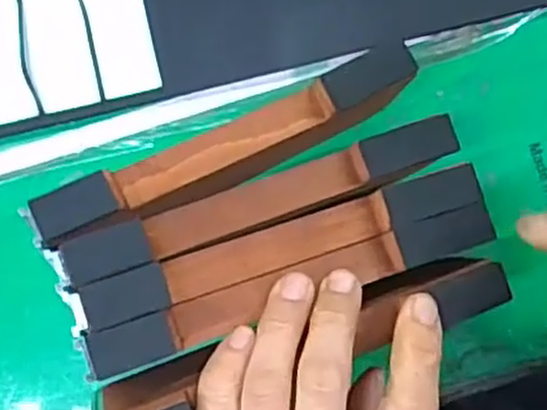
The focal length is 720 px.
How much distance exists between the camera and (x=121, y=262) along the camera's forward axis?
0.238 meters

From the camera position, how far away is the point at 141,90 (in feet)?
1.047

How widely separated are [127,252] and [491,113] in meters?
0.176

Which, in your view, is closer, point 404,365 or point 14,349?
point 404,365

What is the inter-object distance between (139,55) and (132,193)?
91 mm

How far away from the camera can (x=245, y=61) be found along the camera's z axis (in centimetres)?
32.3

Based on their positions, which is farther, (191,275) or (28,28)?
(28,28)

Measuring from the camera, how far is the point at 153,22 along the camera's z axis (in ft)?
1.055

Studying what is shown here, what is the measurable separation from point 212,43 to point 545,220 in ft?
0.547

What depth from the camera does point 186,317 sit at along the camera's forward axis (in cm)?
24.8

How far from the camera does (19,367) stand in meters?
0.315

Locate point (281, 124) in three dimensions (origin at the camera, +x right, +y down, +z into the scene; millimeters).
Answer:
(3, -30, 273)

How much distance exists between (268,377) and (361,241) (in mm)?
65

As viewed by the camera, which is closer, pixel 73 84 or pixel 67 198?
pixel 67 198

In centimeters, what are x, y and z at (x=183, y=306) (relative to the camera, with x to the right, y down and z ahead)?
(-3.1, 3.5, 24.9)

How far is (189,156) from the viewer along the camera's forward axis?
0.858ft

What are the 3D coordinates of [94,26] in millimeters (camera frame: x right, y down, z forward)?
(-81, -81, 325)

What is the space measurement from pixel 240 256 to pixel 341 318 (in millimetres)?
44

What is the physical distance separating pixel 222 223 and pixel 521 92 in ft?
0.496

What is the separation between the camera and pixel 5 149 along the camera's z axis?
0.322 metres

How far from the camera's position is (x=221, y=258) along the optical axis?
0.850 ft
